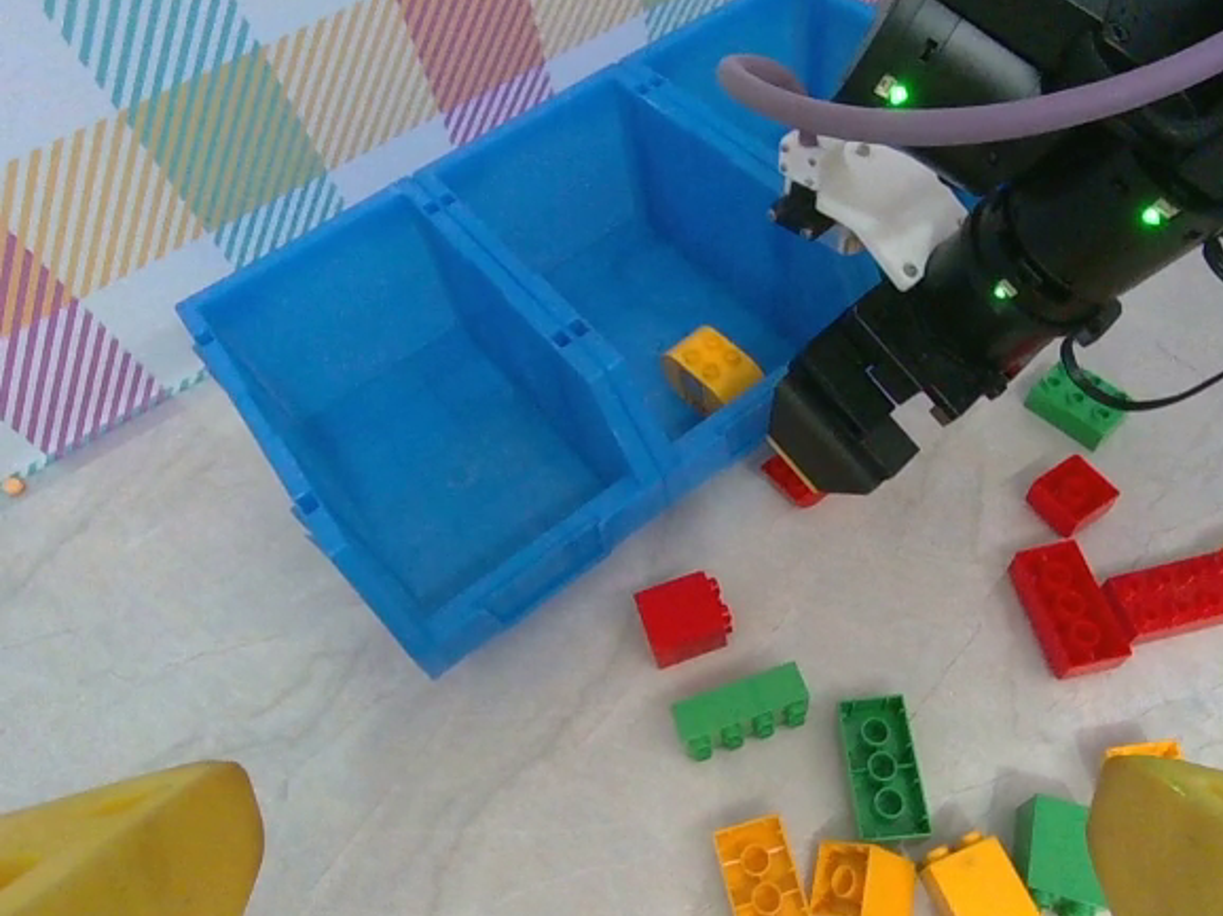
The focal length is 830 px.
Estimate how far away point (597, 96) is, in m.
0.516
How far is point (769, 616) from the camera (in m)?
0.443
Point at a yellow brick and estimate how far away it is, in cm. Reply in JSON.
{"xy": [984, 906], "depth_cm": 33.4}
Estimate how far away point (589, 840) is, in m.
0.393
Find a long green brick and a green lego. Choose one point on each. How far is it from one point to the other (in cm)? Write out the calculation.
Long green brick: at (741, 709), depth: about 38.8 cm
Green lego: at (877, 737), depth: about 39.3 cm
Difference across the image: about 6.6 cm
Depth difference = 39.3 - 38.8 = 0.5 cm
Straight-line distance = sqrt(difference across the image^2 + depth difference^2) = sqrt(6.6^2 + 0.5^2) = 6.6 cm
